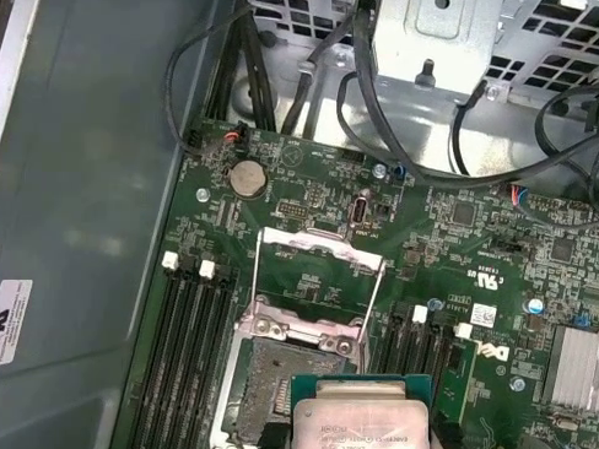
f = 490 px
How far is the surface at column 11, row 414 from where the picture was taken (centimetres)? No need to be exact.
It's about 18 centimetres away.

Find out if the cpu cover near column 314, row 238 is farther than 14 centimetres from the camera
Yes.

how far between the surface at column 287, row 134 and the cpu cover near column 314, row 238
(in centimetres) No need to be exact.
It's about 7 centimetres.

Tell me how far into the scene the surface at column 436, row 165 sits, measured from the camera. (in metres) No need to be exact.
The surface at column 436, row 165 sits about 0.29 metres away.

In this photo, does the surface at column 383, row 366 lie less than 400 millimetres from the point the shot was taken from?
Yes.

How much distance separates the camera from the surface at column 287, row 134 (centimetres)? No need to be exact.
The camera is 30 centimetres from the surface at column 287, row 134.

